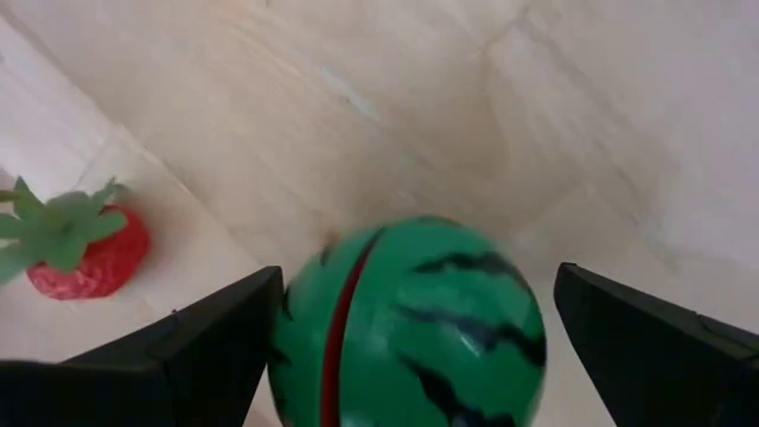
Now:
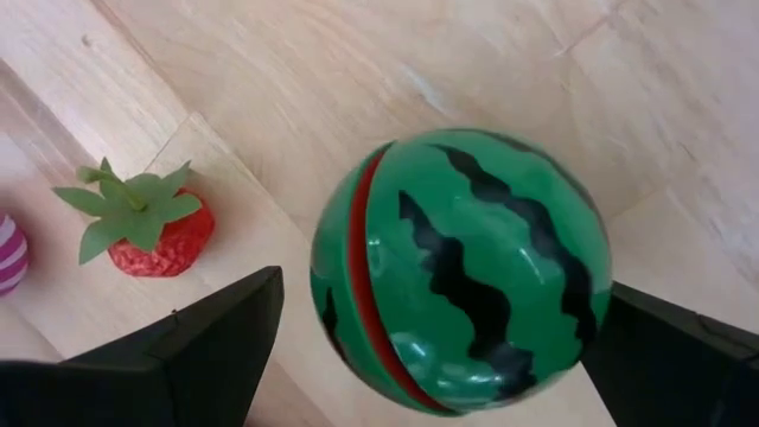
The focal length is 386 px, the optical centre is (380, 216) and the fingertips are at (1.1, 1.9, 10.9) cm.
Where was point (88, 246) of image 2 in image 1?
[4, 269]
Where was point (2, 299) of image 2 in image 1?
out of view
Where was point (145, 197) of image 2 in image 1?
[66, 217]
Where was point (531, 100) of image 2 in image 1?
[454, 100]
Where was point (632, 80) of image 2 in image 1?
[545, 79]
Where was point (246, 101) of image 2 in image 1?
[173, 113]
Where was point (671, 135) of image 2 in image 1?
[585, 130]
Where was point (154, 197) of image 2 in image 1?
[76, 216]
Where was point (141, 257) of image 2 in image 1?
[65, 280]
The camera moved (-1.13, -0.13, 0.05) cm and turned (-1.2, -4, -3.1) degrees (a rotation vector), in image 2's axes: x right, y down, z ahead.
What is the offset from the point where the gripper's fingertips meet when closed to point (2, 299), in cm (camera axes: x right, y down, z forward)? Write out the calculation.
Same point in image 1: out of view, so can't triangulate
Depth ≈ 17.7 cm
Right of the camera ≈ -17.5 cm
Down from the camera ≈ 3.9 cm
Offset = (right, down, depth) - fingertips = (-17.5, 3.9, 17.7) - (1.1, 1.9, 10.9) = (-18.6, 2.0, 6.8) cm
If I closed now, would that point be between the fingertips? no
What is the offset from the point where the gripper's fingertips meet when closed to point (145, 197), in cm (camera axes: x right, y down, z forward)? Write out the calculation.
Same point in image 1: (66, 217)
Lens distortion: small
Corrected for the turn = (66, 217) rotated by (1.2, 4, 3.1) degrees = (109, 194)
Shift in x = 109 - 145 = -36 px
Pixels from centre = 109 - 380 = -271 px
Depth = (focal length · move right - pixels from centre · move ahead) / shift = (386 · (-1.13) - (-271) · 0.05) / (-36) = (-436.18 - (-13.55)) / (-36) = -422.63 / (-36) = 11.7 cm
Right of the camera = (x - centre x) · depth / focal length = (145 - 380) · 11.7 / 386 = -7.1 cm
Down from the camera = (y - centre y) · depth / focal length = (197 - 216) · 11.7 / 386 = -0.6 cm
Offset = (right, down, depth) - fingertips = (-7.1, -0.6, 11.7) - (1.1, 1.9, 10.9) = (-8.2, -2.5, 0.8) cm
If I closed now, would that point be between the fingertips? no
